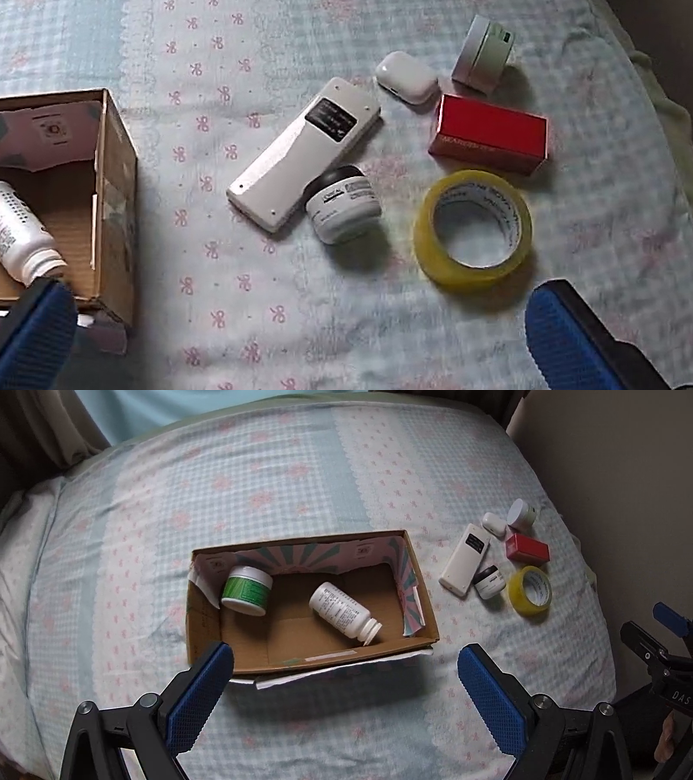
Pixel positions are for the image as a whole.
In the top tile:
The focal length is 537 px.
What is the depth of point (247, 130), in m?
0.48
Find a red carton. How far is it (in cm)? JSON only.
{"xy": [490, 137], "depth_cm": 44.0}
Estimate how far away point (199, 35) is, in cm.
53.5
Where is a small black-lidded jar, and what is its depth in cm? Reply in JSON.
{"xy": [340, 205], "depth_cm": 40.1}
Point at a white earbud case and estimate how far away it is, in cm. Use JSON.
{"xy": [406, 77], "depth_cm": 49.7}
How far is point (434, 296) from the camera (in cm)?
40.6
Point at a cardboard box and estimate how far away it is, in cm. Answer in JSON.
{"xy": [112, 199], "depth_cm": 36.5}
